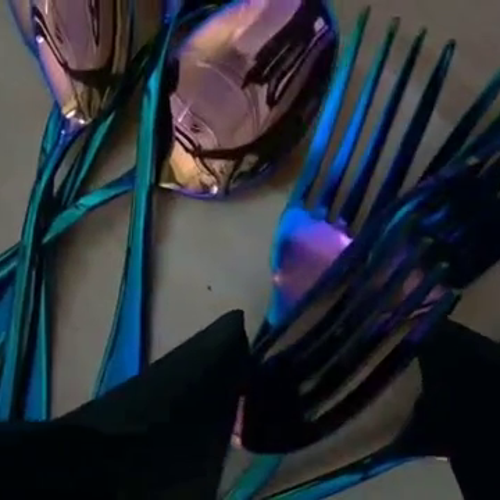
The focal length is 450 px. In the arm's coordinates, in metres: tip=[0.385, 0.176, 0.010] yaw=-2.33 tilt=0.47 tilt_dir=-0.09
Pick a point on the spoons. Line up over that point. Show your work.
Spoons: at (240, 84)
Where the gripper would land: (326, 328)
Error right in the image ≈ -0.020 m
Error up in the image ≈ 0.059 m
Image right, in the arm's axes = (cos(yaw), sin(yaw)) = (cos(-2.33), sin(-2.33)) = (-0.688, -0.725)
Image up, in the arm's axes = (-sin(yaw), cos(yaw)) = (0.725, -0.688)
Move = error right × image right + error up × image up = -0.020 × (-0.688, -0.725) + 0.059 × (0.725, -0.688) = (0.057, -0.026) m
Target = tip + move = (0.385, 0.176) + (0.057, -0.026) = (0.442, 0.150) m
Length of the move = √(0.057² + (-0.026)²) = 0.063 m
Lined up to begin with (within 0.02 m)? 0.063 ≥ 0.02, so no
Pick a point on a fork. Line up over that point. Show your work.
Fork: at (420, 264)
Where the gripper would land: (326, 328)
Error right in the image ≈ 0.022 m
Error up in the image ≈ 0.016 m
Image right, in the arm's axes = (cos(yaw), sin(yaw)) = (cos(-2.33), sin(-2.33)) = (-0.688, -0.725)
Image up, in the arm's axes = (-sin(yaw), cos(yaw)) = (0.725, -0.688)
Move = error right × image right + error up × image up = 0.022 × (-0.688, -0.725) + 0.016 × (0.725, -0.688) = (-0.004, -0.027) m
Target = tip + move = (0.385, 0.176) + (-0.004, -0.027) = (0.381, 0.149) m
Length of the move = √((-0.004)² + (-0.027)²) = 0.027 m
Lined up to begin with (within 0.02 m)? 0.027 ≥ 0.02, so no
